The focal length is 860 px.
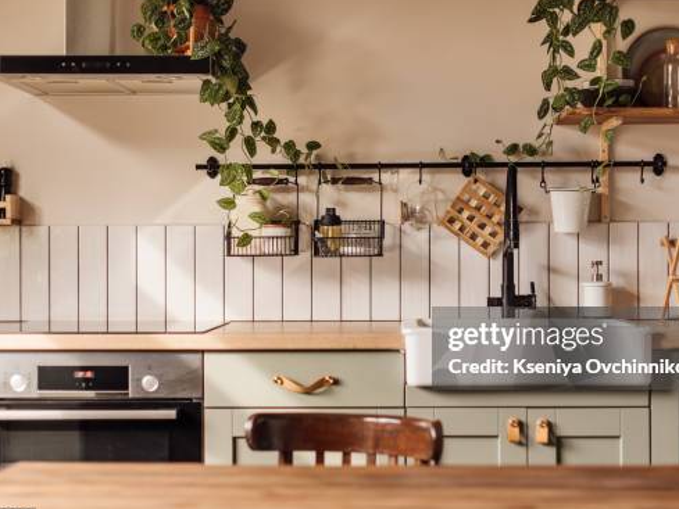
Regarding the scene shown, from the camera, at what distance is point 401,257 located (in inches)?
119

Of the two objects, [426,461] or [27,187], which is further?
[27,187]

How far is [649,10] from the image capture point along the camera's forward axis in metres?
2.99

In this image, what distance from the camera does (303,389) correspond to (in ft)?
7.81

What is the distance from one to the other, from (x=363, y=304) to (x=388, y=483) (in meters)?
1.81

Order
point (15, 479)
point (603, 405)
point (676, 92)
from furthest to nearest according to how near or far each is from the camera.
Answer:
point (676, 92), point (603, 405), point (15, 479)

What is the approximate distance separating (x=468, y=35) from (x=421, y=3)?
201mm

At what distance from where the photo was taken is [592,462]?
2.33m

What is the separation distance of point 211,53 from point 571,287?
4.73 feet

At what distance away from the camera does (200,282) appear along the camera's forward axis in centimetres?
304

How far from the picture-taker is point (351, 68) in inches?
119

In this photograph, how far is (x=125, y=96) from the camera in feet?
10.0

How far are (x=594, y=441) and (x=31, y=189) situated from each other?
207 centimetres

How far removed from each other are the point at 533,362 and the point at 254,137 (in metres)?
1.27

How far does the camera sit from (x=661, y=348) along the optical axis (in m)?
2.32

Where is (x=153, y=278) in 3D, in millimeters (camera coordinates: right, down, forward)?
(-656, 83, 3044)

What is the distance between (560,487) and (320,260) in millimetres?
1916

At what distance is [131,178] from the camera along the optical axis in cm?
306

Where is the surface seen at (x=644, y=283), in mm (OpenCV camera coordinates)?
(1059, 101, 2959)

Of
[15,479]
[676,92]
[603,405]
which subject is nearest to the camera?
[15,479]

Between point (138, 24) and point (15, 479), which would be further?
point (138, 24)

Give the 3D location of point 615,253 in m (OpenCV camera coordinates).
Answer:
(0.96, 0.00, 2.97)

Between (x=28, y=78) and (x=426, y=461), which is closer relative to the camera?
(x=426, y=461)
